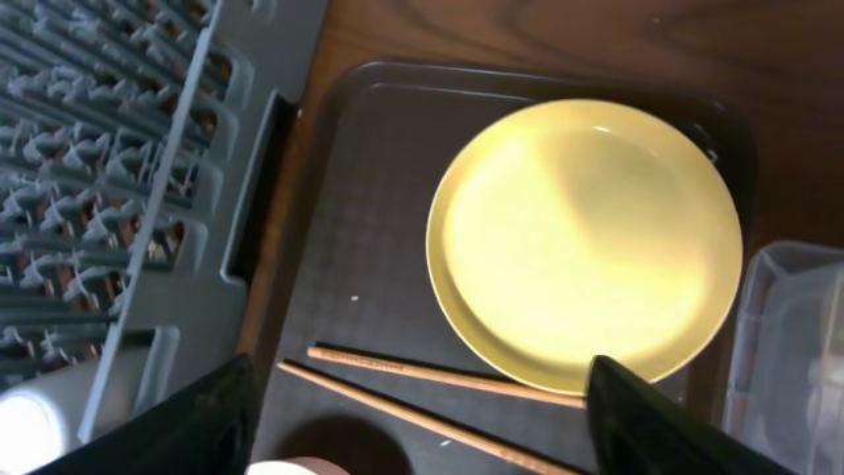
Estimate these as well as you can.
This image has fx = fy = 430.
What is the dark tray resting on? The dark tray is resting on a brown wooden surface.
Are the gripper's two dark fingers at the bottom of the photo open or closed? The gripper is open.
Compute the distance along the gripper's forward axis from the finger tips to the yellow plate at (588,251). Roughly is fine. 179 mm
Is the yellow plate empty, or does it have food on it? Empty
how much to nudge the hand left or right for the yellow plate at (588,251)
Roughly is fine. 110 mm to the right
